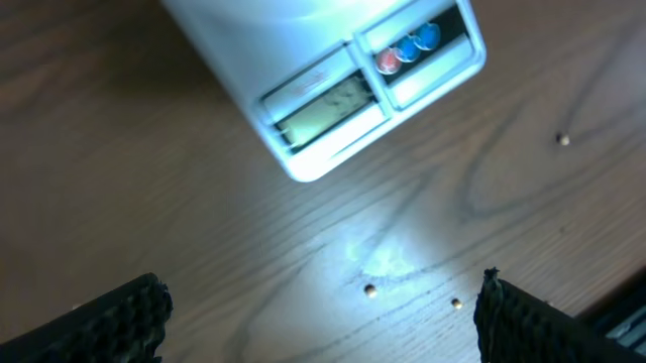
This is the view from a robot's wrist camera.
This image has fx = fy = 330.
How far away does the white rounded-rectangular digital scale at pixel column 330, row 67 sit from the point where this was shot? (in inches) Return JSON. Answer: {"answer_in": 7.8}
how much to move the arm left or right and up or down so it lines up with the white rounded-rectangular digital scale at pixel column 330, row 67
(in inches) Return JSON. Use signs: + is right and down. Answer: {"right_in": 0.2, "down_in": -1.9}
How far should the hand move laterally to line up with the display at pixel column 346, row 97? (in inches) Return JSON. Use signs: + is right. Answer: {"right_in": 0.6}
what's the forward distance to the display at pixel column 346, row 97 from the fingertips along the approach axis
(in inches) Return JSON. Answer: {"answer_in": 5.4}
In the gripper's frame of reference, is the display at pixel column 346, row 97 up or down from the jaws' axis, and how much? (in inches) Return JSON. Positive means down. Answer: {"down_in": -1.2}
